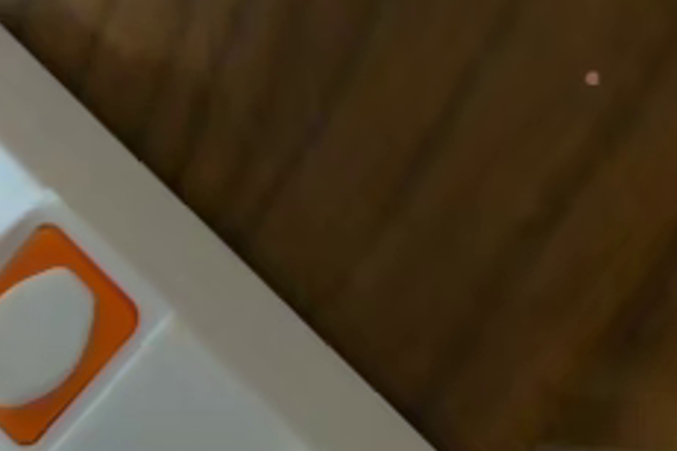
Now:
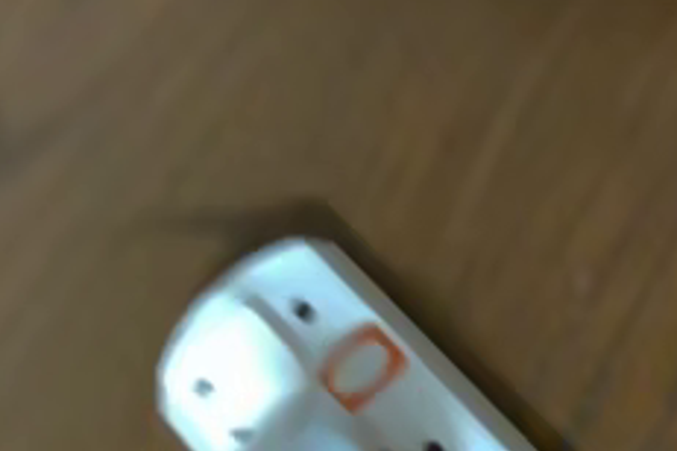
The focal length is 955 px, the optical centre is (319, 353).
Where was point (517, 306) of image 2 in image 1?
[413, 147]
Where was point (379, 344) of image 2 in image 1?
[70, 274]
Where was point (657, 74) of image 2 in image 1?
out of view
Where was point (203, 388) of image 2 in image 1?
out of view
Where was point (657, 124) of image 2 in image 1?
out of view
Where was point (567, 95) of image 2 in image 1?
out of view
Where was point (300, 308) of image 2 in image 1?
out of view
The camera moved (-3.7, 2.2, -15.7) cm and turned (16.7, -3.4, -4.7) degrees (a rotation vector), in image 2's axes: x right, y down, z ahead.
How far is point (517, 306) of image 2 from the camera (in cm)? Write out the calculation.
Match in image 1: (413, 147)
Lens distortion: small
Corrected for the turn = (413, 147) rotated by (-16.7, 3.4, 4.7) degrees = (474, 439)
Parallax in y = 439 - 306 = 133 px
Pixels from centre = 439 - 353 = 86 px
Depth = (focal length · move down - pixels from centre · move ahead) / parallax = (955 · 2.2 - 86 · (-15.7)) / 133 = (2101 - (-1350.2)) / 133 = 3451.2 / 133 = 25.9 cm
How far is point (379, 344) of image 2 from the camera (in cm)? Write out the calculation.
Match in image 1: (70, 274)
Lens distortion: small
Corrected for the turn = (70, 274) rotated by (-16.7, 3.4, 4.7) degrees = (122, 536)
Parallax in x = 122 - 379 = -257 px
Pixels from centre = 122 - 319 = -197 px
Depth = (focal length · move right - pixels from centre · move ahead) / parallax = (955 · (-3.7) - (-197) · (-15.7)) / (-257) = (-3533.5 - 3092.9) / (-257) = -6626.4 / (-257) = 25.8 cm
